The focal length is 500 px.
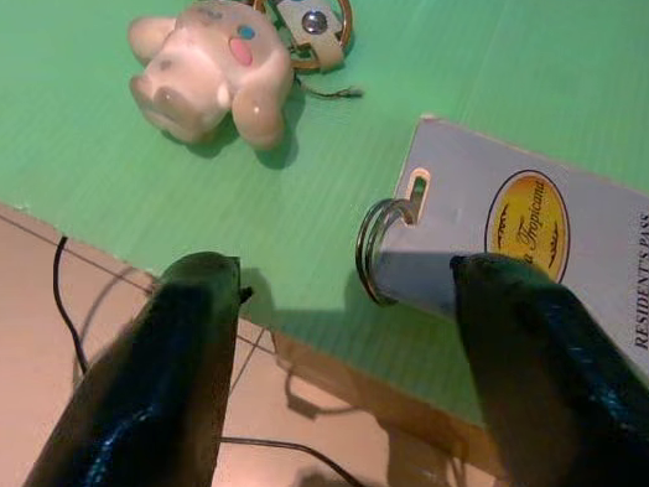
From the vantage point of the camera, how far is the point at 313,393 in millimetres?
624

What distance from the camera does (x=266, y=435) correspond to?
1.971 ft

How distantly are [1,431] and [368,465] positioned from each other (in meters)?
0.431

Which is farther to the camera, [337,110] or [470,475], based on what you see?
[470,475]

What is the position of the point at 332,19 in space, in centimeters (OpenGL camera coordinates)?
(0.2, 6.5, -14.2)

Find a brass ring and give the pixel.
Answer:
[302, 16]

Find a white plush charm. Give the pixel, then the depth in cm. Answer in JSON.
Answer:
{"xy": [212, 74], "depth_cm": 12.0}

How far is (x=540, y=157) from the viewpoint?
0.397 feet

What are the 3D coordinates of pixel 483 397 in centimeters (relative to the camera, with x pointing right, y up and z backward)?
(3.2, -3.0, -10.1)

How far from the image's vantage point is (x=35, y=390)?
604 millimetres

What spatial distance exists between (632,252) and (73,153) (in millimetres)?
138

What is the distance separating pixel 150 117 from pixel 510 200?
0.088 meters

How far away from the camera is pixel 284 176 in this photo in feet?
0.423

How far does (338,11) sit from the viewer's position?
0.488 ft

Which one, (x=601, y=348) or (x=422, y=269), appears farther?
(x=422, y=269)

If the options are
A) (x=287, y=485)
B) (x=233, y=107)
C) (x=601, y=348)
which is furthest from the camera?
(x=287, y=485)

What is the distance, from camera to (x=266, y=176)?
12.9cm

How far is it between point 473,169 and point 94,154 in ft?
0.318

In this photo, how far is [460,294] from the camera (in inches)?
4.29
